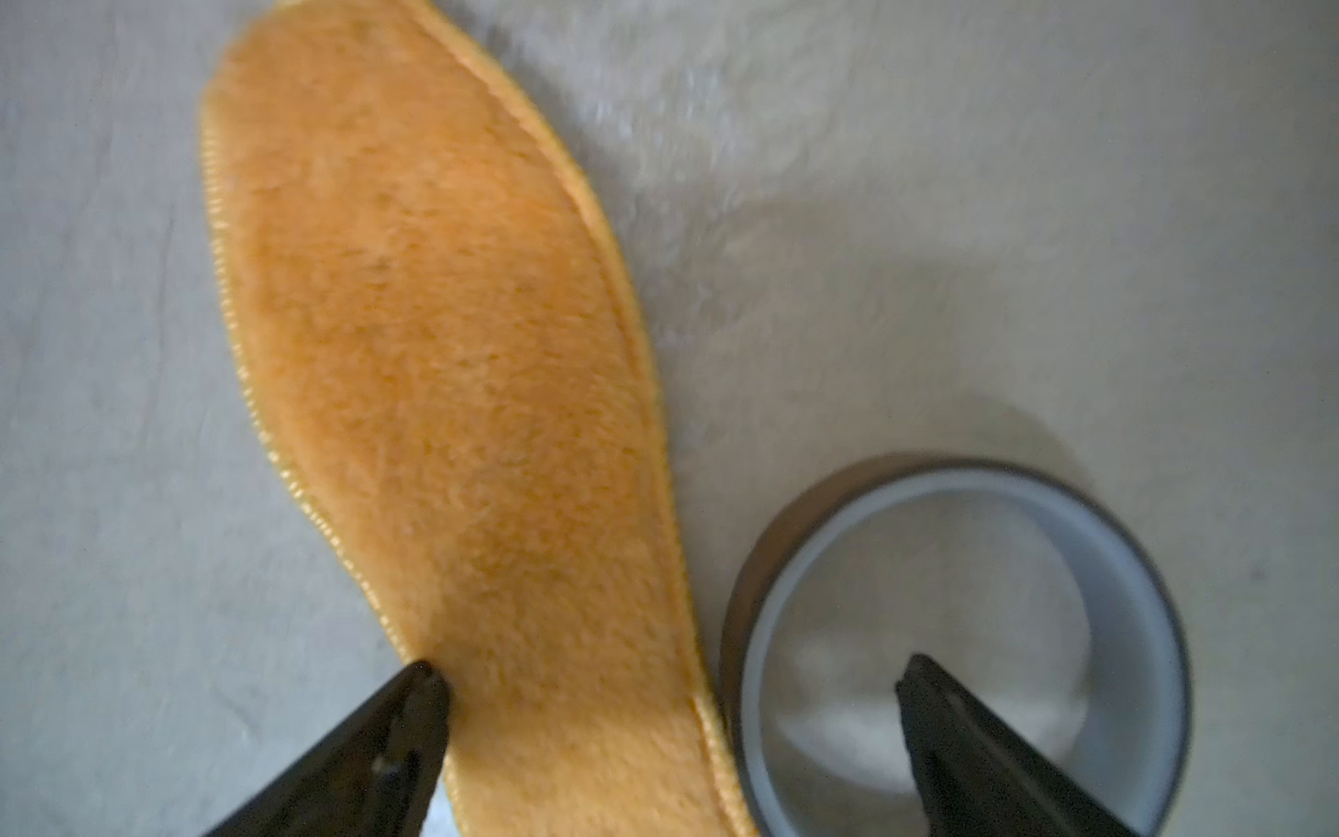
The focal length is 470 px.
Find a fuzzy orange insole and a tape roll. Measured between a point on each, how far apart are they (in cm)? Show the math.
Fuzzy orange insole: pixel (443, 353), depth ≈ 9.2 cm
Tape roll: pixel (1127, 757), depth ≈ 9.5 cm
Gap across the image ≈ 15.7 cm
Depth gap = 9.5 - 9.2 = 0.3 cm
Total distance = √(gap across the image² + depth gap²) = √(15.7² + 0.3²) = 15.7 cm
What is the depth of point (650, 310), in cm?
10.1
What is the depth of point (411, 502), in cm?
9.2
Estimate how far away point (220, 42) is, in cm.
9.9
